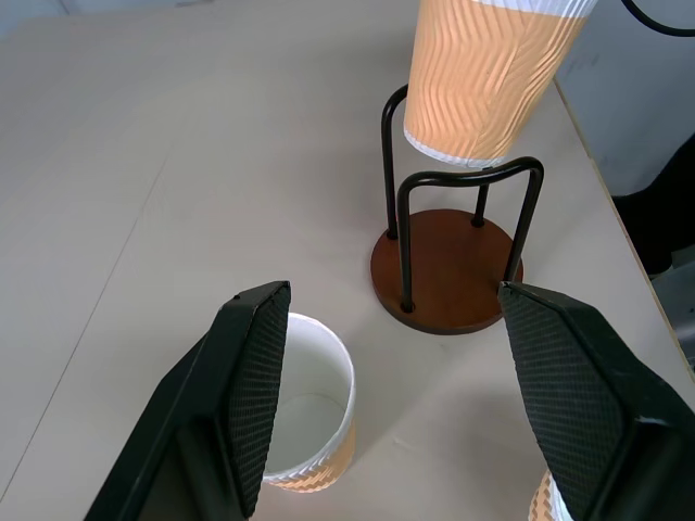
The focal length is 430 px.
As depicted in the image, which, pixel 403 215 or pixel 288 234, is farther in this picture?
pixel 288 234

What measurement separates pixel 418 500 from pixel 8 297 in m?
0.351

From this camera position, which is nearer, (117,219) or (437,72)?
(437,72)

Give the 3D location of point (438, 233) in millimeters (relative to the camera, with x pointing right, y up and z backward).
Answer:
(68, 22, -319)

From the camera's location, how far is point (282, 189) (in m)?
0.377

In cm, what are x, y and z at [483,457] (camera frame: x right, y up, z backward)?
(7.6, -10.8, -23.5)

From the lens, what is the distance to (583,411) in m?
0.069

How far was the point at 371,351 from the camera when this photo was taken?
0.280 meters

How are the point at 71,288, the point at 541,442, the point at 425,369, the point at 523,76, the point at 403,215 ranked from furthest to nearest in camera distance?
the point at 71,288, the point at 425,369, the point at 403,215, the point at 523,76, the point at 541,442

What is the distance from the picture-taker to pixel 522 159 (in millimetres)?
195

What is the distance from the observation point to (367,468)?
23.9 cm

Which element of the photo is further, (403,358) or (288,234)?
(288,234)

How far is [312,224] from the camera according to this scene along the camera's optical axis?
0.348m

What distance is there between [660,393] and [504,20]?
5.61 inches

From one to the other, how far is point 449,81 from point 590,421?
0.503 feet

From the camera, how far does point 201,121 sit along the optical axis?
456 millimetres

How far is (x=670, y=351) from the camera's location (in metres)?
0.259

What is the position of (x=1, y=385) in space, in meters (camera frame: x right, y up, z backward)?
(-0.245, -0.088, -0.299)

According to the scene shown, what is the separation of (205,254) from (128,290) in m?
0.065

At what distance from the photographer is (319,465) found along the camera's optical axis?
172 mm

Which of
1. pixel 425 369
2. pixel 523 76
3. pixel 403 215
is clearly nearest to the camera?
pixel 523 76

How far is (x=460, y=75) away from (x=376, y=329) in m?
0.169

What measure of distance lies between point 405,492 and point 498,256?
16.5cm
